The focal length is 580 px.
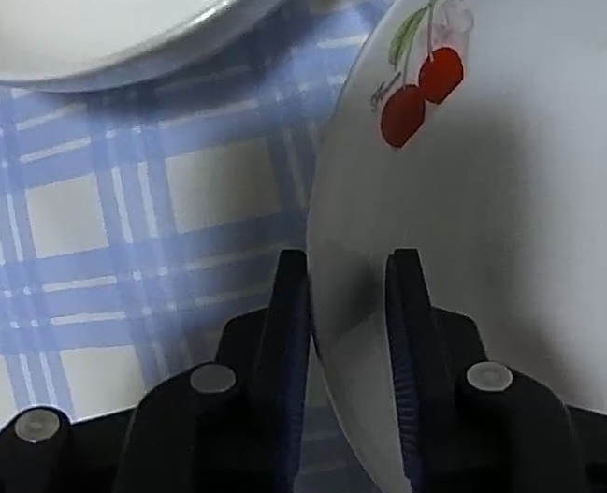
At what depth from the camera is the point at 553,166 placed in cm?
14.1

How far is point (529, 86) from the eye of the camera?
0.447 feet

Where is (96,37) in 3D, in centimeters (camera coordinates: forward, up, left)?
(14.8, 5.6, 6.0)

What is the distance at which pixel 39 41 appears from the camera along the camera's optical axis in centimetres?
14.4

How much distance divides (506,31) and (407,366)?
0.087 meters

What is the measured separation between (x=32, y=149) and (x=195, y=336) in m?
0.073

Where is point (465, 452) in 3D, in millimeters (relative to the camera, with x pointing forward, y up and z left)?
(73, -29, -21)

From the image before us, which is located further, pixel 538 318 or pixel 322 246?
pixel 538 318

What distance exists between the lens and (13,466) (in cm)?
6.7

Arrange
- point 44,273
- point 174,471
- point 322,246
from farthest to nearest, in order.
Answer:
point 44,273
point 322,246
point 174,471

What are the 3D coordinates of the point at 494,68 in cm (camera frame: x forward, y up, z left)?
(13.2, 4.3, -4.7)

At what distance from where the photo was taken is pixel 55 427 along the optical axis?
0.075 m

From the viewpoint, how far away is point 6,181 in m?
0.162

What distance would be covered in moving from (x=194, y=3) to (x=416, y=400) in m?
0.120

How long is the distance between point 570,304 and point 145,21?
0.142 meters

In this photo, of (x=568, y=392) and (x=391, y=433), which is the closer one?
(x=391, y=433)

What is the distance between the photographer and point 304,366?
9.9 centimetres

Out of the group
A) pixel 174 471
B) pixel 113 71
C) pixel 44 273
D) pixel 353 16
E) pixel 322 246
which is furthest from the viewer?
pixel 44 273

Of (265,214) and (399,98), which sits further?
(265,214)

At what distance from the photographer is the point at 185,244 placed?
0.157 meters

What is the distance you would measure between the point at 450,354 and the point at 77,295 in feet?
0.378

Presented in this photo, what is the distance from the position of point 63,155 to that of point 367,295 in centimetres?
9.6

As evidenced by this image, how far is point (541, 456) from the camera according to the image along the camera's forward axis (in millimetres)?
65
